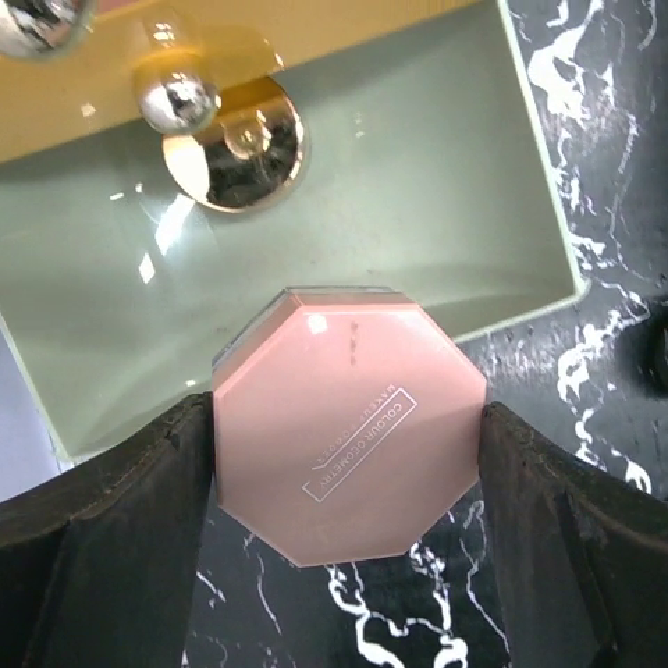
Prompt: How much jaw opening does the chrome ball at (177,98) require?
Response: 2.2 cm

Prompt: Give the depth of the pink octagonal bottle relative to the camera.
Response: 12.8 cm

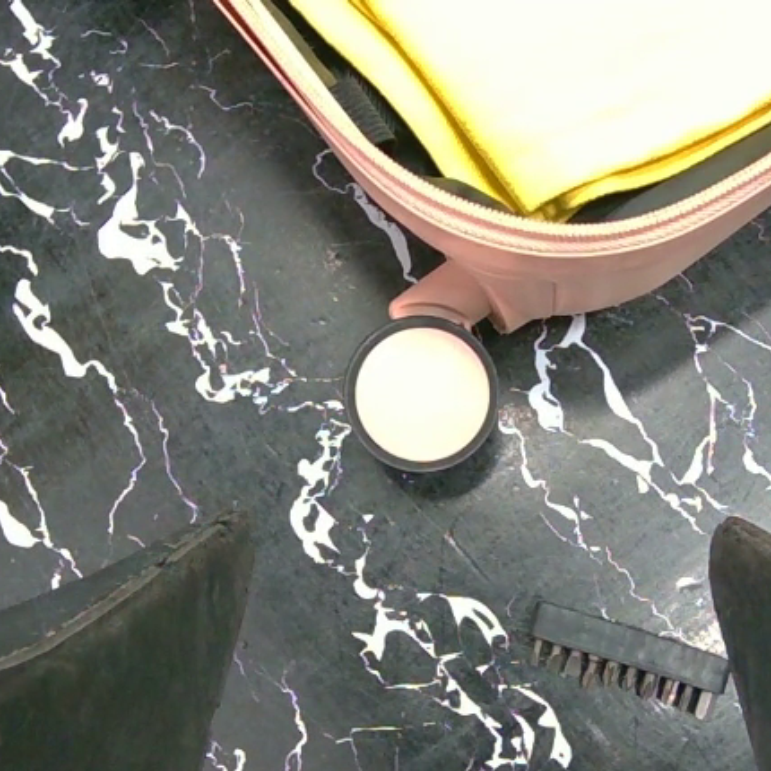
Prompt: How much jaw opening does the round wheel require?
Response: 5.1 cm

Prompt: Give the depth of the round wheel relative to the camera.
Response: 26.6 cm

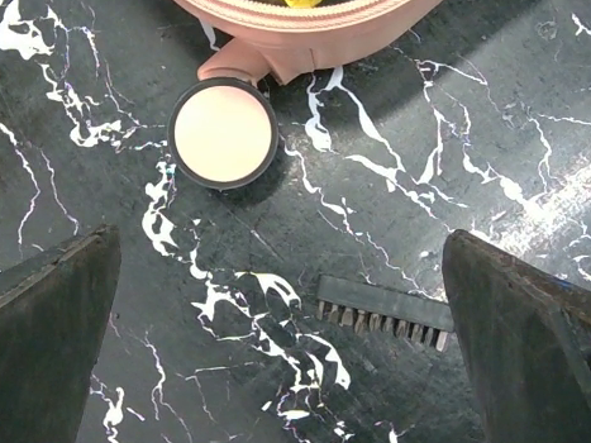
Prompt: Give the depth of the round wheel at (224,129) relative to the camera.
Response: 26.2 cm

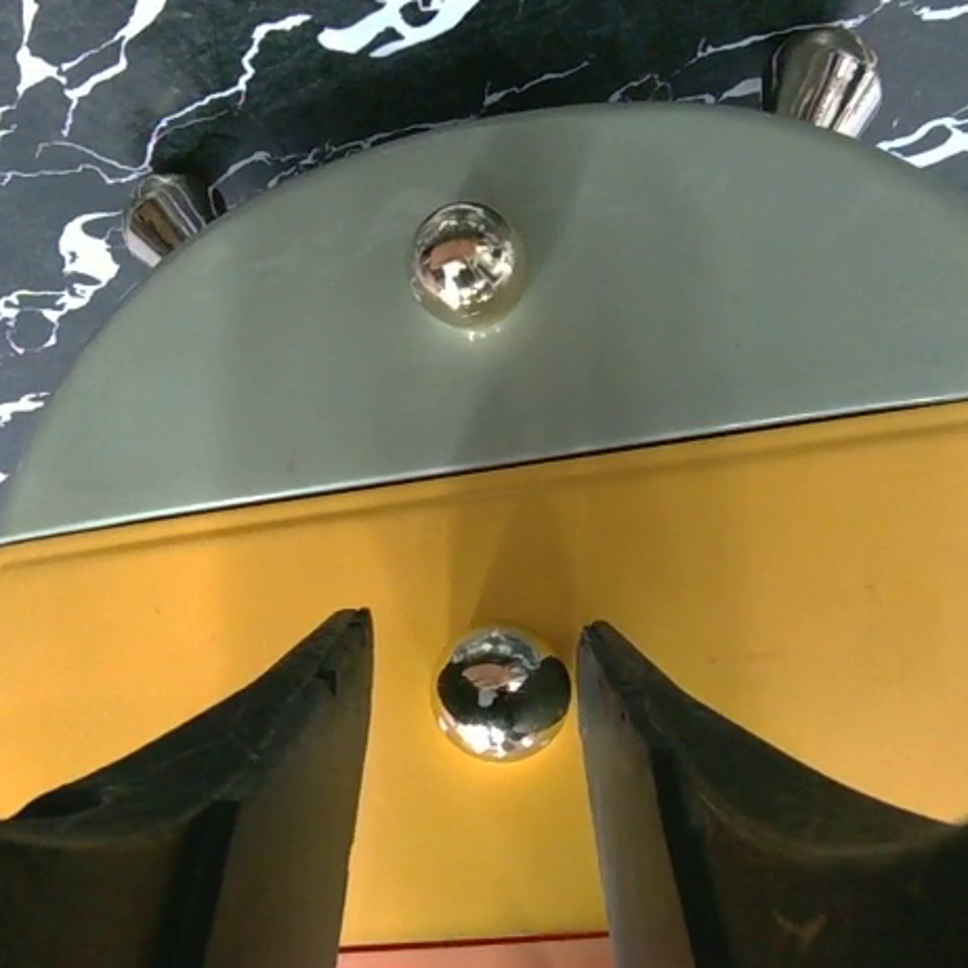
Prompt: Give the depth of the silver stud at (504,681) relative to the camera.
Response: 14.4 cm

